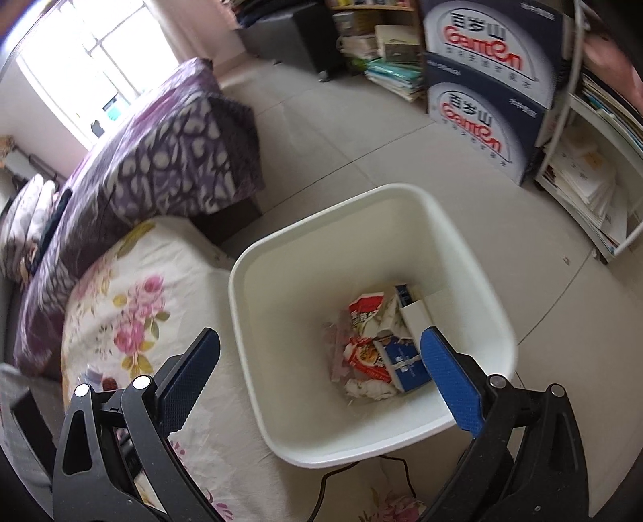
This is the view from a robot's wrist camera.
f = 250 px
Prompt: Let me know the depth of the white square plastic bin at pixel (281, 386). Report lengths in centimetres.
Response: 22.9 centimetres

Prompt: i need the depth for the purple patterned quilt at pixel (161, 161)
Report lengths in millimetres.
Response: 362 millimetres

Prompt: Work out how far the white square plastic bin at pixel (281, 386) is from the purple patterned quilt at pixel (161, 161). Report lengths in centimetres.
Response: 42.7 centimetres

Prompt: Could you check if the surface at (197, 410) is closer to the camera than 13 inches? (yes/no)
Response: yes

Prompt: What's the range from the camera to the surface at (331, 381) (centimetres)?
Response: 38.2 centimetres

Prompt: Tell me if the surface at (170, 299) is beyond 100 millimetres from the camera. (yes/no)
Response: yes

